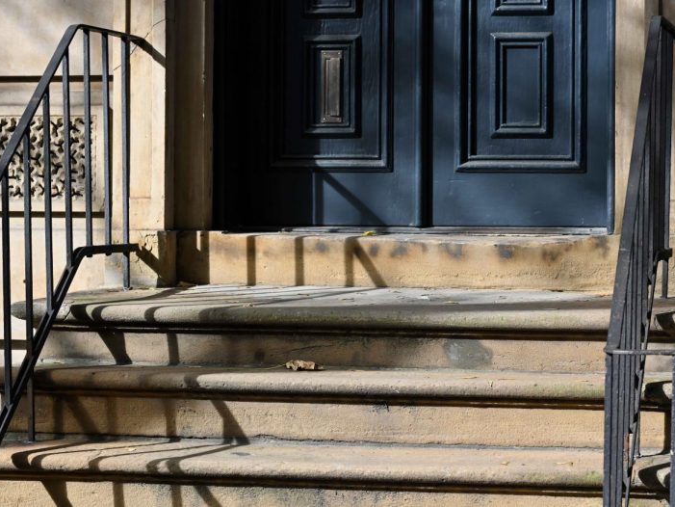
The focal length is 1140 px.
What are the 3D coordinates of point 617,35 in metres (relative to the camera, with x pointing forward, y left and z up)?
(4.96, -1.22, 0.95)

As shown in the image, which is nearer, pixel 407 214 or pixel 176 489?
pixel 176 489

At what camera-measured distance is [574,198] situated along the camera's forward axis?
17.6ft

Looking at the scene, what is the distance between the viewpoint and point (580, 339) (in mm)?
4137

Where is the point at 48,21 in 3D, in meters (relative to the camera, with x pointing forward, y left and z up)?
(5.43, 1.37, 1.10)

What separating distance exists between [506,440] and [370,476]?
1.72 feet

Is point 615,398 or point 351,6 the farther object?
point 351,6

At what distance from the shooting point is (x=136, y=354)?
14.6 ft

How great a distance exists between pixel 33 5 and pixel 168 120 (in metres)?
0.89

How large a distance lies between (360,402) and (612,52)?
2.17m

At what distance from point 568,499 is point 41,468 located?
179cm

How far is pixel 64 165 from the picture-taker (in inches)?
195

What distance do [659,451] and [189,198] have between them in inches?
98.7

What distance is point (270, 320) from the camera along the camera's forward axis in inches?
168

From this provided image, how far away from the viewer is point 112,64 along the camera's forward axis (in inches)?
210

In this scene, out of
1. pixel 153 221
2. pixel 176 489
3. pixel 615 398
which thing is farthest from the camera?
pixel 153 221

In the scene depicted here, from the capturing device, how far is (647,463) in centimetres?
371

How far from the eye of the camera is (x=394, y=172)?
5560mm

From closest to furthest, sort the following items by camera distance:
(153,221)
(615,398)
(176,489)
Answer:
(615,398) → (176,489) → (153,221)

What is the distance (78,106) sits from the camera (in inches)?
212

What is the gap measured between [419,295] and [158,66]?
5.29 feet

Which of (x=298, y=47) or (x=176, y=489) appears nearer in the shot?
(x=176, y=489)

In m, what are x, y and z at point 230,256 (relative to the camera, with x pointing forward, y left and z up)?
(5.25, 0.49, -0.02)
